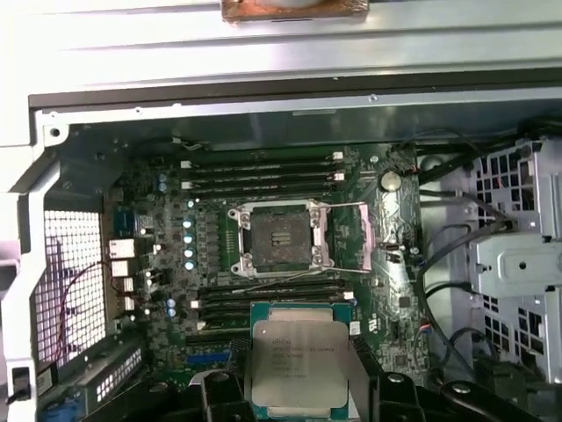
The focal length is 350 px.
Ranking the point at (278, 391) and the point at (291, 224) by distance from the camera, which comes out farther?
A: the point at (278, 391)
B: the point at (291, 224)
B
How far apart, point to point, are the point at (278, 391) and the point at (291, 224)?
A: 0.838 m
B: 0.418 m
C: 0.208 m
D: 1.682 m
C
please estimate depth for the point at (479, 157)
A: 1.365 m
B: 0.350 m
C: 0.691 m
B
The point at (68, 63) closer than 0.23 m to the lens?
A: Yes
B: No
B
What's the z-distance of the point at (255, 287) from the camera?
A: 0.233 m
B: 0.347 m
B
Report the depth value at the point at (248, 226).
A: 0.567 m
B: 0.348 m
B
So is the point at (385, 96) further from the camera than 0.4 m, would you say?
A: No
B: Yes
A
